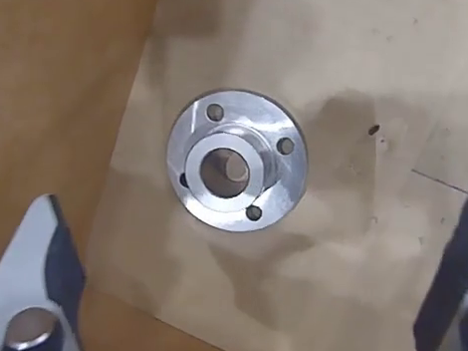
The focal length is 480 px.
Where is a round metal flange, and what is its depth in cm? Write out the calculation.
Location: (236, 153)
Endpoints: (166, 160), (307, 160)
Size in the image = 307 - 166 = 141 px
Physical size ~ 5.5 cm
Depth = focal length * physical size / size in the image = 480 * 5.5 / 141 = 18.7 cm
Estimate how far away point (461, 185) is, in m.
0.178
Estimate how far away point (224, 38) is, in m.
0.178
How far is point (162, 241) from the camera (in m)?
0.206
